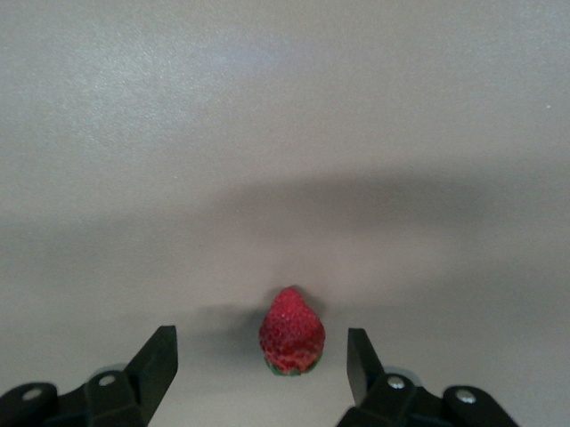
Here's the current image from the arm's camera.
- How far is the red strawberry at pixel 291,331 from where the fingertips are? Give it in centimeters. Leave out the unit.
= 1.6
